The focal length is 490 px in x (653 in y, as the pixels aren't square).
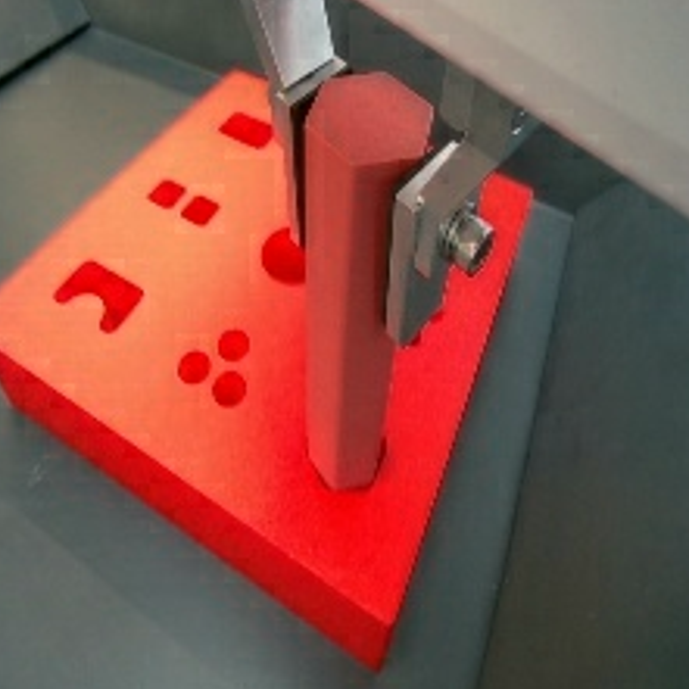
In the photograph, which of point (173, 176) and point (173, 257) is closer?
point (173, 257)

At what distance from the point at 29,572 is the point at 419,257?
0.719ft

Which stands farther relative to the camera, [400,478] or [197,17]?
[197,17]

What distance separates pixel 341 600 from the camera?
182 mm

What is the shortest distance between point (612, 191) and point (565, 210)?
0.114ft

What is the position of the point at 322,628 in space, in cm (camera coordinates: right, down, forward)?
(-1.0, 9.4, 21.1)

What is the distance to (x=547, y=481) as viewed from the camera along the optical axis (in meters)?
0.242

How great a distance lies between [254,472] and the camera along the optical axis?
200 mm

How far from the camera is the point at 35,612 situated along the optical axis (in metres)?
0.215

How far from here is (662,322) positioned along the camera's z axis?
0.248 metres

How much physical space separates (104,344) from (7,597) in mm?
96

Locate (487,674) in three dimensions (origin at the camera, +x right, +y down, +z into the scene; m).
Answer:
(0.060, 0.104, 0.201)

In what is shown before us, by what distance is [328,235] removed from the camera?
0.131 m

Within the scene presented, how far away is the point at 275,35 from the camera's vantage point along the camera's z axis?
0.413ft

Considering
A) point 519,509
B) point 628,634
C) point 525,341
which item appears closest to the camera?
point 628,634

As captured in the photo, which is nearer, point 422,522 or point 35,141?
point 422,522

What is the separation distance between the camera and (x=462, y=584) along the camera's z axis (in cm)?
23.0

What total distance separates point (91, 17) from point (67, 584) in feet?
1.500

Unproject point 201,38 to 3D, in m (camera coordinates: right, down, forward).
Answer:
(-0.135, -0.216, 0.460)

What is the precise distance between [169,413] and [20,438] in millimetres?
111

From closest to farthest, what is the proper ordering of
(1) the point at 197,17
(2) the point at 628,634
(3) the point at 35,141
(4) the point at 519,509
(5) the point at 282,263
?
(2) the point at 628,634, (4) the point at 519,509, (5) the point at 282,263, (3) the point at 35,141, (1) the point at 197,17

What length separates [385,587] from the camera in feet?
0.586

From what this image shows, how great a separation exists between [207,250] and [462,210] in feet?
0.615
